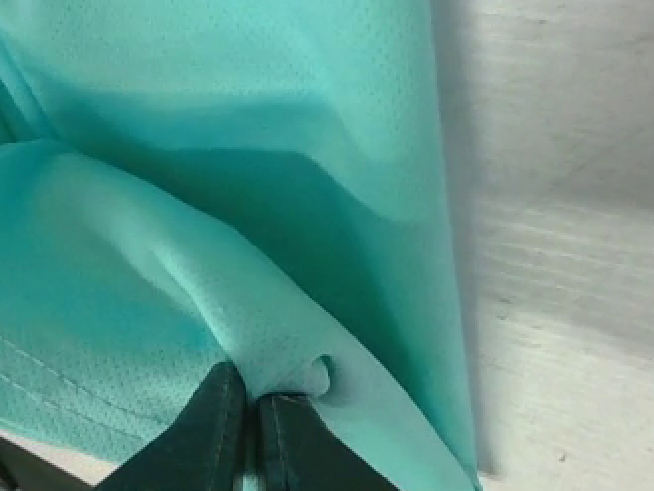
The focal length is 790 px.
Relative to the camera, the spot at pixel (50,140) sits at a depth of 19 cm.
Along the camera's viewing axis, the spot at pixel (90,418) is 15 cm out.
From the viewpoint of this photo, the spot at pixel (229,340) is 14 cm away.
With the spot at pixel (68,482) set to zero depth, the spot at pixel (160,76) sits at -32 cm.
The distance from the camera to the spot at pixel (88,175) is 18 cm.
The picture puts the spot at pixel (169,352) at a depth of 15 cm.
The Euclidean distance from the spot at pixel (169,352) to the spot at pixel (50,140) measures 7 cm.
